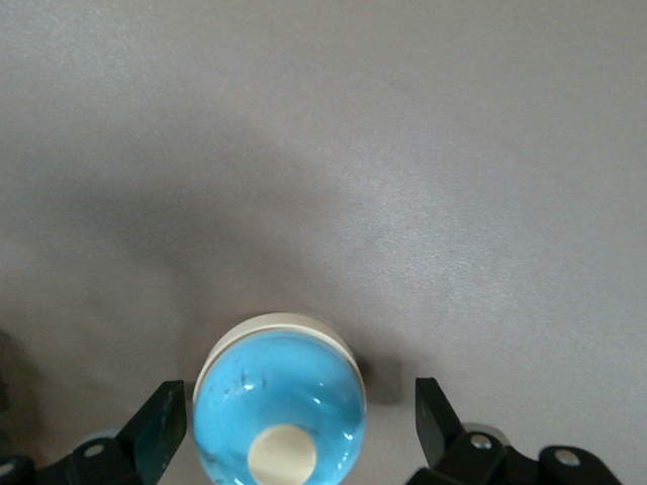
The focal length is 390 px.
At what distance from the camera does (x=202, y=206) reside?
0.146m

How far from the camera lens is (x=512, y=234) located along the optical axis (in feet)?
0.513

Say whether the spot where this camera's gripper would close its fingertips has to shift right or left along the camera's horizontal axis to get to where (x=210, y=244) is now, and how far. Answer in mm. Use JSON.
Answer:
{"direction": "left", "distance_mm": 32}

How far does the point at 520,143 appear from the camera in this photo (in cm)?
15.3

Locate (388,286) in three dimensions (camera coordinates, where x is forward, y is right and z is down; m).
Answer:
(0.154, 0.025, 0.017)

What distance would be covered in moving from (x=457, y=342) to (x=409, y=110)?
94mm

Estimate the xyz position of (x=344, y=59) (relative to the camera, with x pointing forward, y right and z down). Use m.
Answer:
(0.146, 0.007, -0.069)

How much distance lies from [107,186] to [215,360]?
0.075 metres

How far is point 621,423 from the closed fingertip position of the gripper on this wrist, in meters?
0.139

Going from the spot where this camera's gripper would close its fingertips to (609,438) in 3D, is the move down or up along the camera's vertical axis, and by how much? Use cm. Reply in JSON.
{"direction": "down", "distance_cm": 2.4}

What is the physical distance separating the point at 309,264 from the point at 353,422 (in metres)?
0.058

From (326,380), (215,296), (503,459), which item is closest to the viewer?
(503,459)

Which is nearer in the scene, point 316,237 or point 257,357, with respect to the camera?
point 257,357

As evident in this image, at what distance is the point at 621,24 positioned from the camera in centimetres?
15.3

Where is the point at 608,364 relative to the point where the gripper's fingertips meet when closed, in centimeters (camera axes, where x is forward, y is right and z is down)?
(0.0, 13.0, -0.9)

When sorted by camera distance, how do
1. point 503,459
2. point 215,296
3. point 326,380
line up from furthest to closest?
point 215,296
point 326,380
point 503,459

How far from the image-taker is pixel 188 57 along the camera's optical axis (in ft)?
0.463

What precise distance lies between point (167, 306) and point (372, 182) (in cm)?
9.1

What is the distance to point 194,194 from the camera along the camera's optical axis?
0.145 m

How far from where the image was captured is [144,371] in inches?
5.86

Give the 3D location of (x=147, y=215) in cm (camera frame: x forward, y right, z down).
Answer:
(14.4, -6.6, -1.0)

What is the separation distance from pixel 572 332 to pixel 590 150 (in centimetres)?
7.5

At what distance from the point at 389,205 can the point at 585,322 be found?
0.319 feet

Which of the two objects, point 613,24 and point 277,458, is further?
point 613,24

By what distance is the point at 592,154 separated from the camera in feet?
0.512

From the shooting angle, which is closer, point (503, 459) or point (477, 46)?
point (503, 459)

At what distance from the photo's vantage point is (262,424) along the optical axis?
117 millimetres
